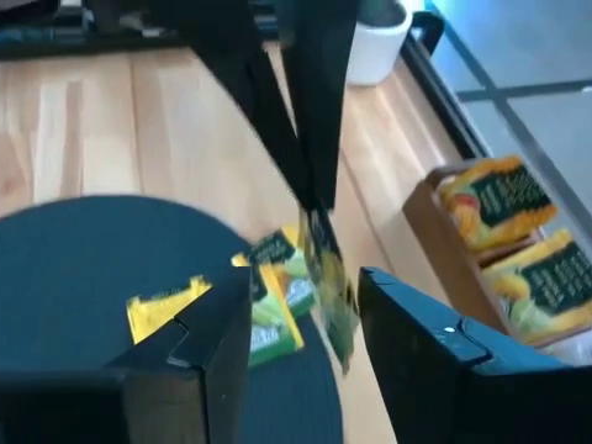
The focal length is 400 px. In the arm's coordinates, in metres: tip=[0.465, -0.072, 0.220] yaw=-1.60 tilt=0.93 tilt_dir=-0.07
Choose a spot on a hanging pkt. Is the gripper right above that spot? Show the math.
Hanging pkt: at (328, 287)
Where the gripper would land: (272, 408)
Offset right in the image ≈ 0.007 m
Offset up in the image ≈ 0.007 m
Image right, in the arm's axes = (cos(yaw), sin(yaw)) = (cos(-1.60), sin(-1.60)) = (-0.029, -1.000)
Image up, in the arm's axes = (-sin(yaw), cos(yaw)) = (1.000, -0.029)
Move = offset right * image right + offset up * image up = 0.007 * (-0.029, -1.000) + 0.007 * (1.000, -0.029) = (0.007, -0.007) m
Target = tip + move = (0.465, -0.072) + (0.007, -0.007) = (0.472, -0.079) m
Length of the move = sqrt(0.007^2 + (-0.007)^2) = 0.010 m
Lined up (within 0.02 m)? 0.010 < 0.02, so yes
